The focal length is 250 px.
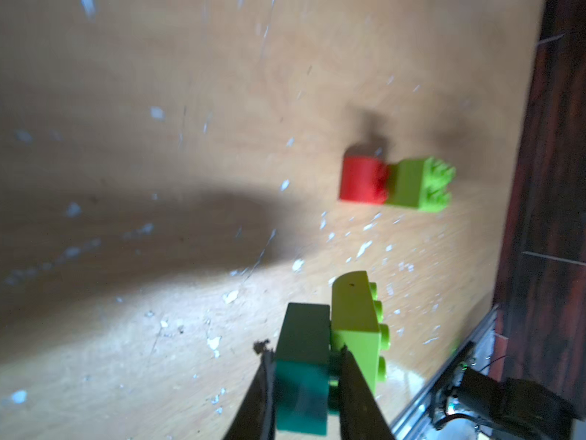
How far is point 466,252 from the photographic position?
0.415 meters

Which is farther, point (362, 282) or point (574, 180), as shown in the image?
point (574, 180)

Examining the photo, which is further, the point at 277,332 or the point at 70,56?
the point at 277,332

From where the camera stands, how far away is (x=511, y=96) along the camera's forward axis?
0.458 metres

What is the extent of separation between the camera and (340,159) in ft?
0.615

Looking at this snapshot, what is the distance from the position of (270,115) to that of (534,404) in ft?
1.777

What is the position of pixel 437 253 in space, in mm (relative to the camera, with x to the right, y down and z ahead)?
(200, 43, 333)

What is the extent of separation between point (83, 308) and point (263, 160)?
0.345 ft

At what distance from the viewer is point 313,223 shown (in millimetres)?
179

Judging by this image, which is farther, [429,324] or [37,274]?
[429,324]

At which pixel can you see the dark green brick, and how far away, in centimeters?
(301,388), 8.4 centimeters

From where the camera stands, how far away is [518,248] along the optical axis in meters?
0.587

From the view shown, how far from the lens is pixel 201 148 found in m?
0.125

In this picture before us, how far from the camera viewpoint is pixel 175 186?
120mm

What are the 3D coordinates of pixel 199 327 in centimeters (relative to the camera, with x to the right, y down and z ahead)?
(-5.1, 5.6, 13.7)

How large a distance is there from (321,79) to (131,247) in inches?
5.67

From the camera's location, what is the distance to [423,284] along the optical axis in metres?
0.318

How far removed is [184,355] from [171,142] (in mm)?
103
